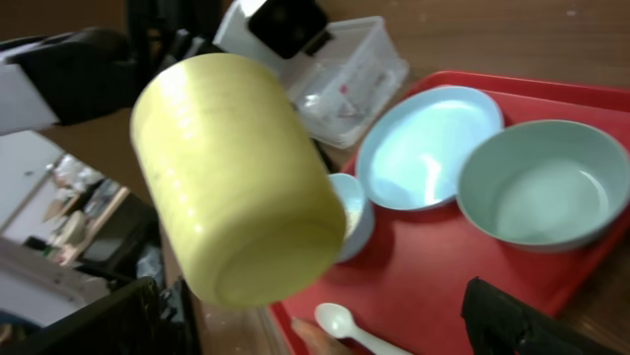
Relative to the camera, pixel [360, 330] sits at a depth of 0.327 meters.
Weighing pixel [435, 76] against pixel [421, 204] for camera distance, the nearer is pixel [421, 204].
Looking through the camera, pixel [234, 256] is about 0.101 meters away.
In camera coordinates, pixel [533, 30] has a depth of 0.410 meters.
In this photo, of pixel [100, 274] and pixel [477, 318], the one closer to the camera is pixel [477, 318].
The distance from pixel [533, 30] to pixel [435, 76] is 0.127 meters.
